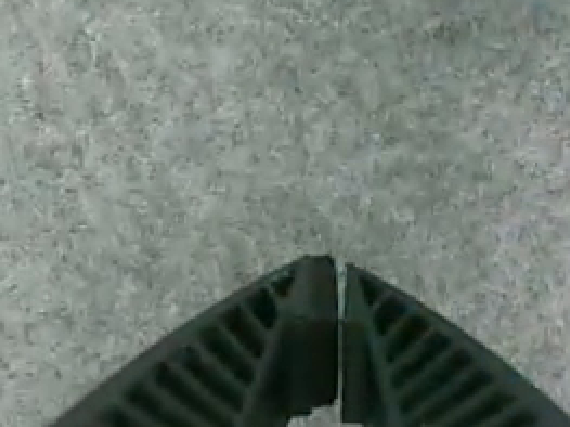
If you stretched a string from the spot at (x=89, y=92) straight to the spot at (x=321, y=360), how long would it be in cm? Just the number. 14.4
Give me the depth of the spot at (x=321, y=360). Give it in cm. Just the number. 12.6
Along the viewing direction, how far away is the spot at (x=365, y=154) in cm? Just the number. 25.1
